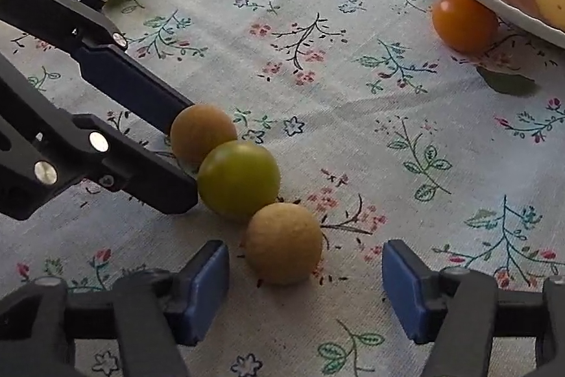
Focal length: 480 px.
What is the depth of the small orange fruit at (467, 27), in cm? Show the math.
Physical size ~ 3.7 cm
Endpoints: (434, 3), (491, 44)
Apparent size = sqrt((491 - 434)**2 + (44 - 3)**2) = 70 px
Distance from the camera = focal length * physical size / apparent size = 480 * 3.7 / 70 = 25.4 cm
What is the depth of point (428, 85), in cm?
22.8
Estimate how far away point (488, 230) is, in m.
0.171
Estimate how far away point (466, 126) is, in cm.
21.1
